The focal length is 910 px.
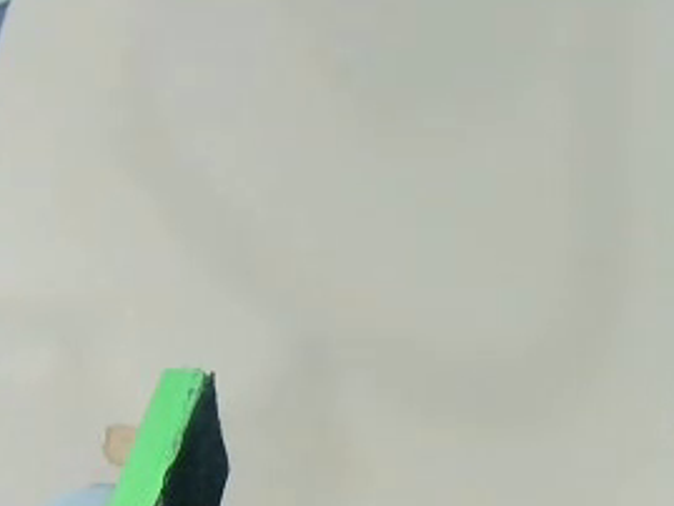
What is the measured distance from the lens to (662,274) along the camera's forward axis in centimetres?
33.3

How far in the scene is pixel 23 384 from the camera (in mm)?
358

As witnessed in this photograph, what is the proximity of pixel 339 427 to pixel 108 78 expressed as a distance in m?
0.174

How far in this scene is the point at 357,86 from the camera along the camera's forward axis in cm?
36.2

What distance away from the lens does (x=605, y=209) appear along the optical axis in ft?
1.116

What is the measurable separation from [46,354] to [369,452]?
5.33 inches

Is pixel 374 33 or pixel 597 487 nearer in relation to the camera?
pixel 597 487

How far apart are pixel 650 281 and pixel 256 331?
152mm

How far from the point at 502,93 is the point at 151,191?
0.147 meters

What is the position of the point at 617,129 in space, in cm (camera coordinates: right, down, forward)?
(11.1, -4.8, 34.5)

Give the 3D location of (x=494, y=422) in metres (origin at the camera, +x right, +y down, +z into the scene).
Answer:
(0.057, 0.064, 0.332)

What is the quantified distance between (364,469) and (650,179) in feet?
0.515

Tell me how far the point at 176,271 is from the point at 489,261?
0.122m

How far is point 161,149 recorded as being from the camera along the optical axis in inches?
14.47

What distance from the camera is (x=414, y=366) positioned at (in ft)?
1.113

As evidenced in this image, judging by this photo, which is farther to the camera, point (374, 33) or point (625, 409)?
point (374, 33)

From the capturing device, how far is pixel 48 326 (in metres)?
0.360

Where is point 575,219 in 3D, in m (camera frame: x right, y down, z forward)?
(0.091, -0.012, 0.341)

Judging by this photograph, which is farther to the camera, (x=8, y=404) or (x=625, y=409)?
(x=8, y=404)

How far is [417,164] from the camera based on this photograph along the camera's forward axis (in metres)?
0.353

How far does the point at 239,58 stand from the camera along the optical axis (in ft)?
1.216
